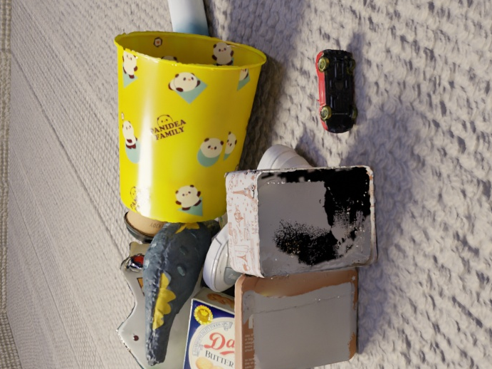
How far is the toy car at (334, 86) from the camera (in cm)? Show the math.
Edge pixels: (334, 49), (338, 133)
Physical size across the line of sight ≈ 10.7 cm
Size in the image = √((338 − 334)² + (133 − 49)²) = 84 px
Focal length ≈ 650 px
Distance from the camera = focal length × physical size / size in the image = 650 × 10.7 / 84 = 82.8 cm
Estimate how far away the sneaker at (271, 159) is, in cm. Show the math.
Edge pixels: (294, 150), (206, 284)
Physical size across the line of sight ≈ 23.4 cm
Size in the image = √((294 − 206)² + (284 − 150)²) = 160 px
Distance from the camera = focal length × physical size / size in the image = 650 × 23.4 / 160 = 95.1 cm
